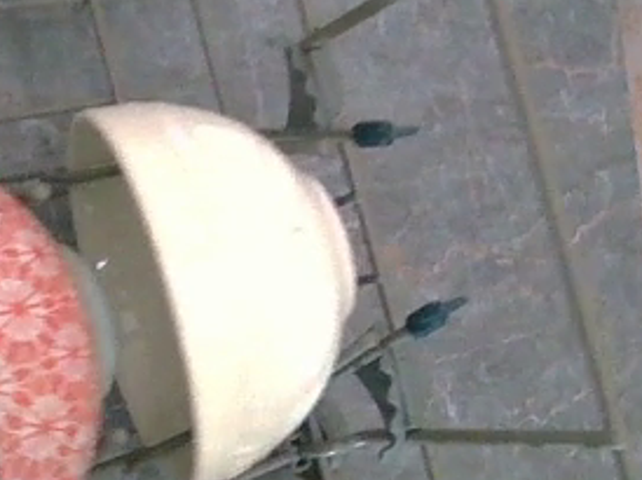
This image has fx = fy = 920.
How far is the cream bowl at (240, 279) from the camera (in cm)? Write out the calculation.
True span ≈ 9.9 cm
Edges: (175, 104), (272, 451)
Span in the image = √((272 - 175)² + (451 - 104)²) = 360 px
Depth = focal length · true span / span in the image = 920 · 9.9 / 360 = 25.3 cm
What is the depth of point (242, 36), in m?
0.42
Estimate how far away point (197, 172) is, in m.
0.24
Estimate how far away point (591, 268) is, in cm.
51.4
